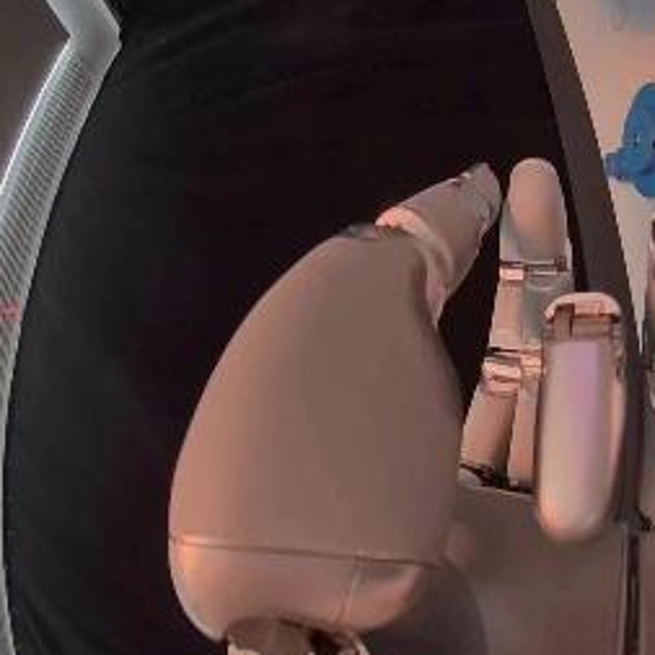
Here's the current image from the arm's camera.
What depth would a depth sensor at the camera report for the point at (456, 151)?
It's about 60.7 centimeters away.
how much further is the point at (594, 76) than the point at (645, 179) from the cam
Looks like 6.6 centimeters.
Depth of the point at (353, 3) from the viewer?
Maybe 82.5 centimeters.
